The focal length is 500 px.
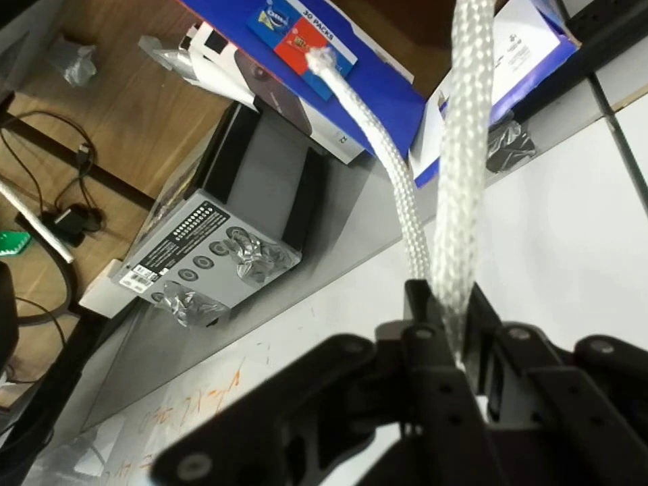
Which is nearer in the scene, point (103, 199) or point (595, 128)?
point (595, 128)

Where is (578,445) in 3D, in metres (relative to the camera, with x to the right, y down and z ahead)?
(0.042, 0.034, 0.079)

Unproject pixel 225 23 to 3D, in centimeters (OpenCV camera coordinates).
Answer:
(-7.0, -15.8, 36.1)

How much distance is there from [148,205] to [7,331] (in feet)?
0.916

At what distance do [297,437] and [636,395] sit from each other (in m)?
0.075

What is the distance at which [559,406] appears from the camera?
0.295ft

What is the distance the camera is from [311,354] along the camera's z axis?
0.117 meters

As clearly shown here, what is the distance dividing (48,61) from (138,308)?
2.025 ft

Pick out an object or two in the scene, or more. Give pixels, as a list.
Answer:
- rope (463, 134)

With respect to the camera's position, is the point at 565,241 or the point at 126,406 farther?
the point at 126,406

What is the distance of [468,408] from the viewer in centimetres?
9.0

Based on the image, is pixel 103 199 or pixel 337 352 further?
pixel 103 199

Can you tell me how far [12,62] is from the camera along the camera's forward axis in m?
0.589

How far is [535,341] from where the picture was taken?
0.400ft

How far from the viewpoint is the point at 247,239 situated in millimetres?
558

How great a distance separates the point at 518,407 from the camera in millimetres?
107

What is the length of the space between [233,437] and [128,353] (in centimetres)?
108.2

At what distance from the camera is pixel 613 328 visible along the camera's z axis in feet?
0.896
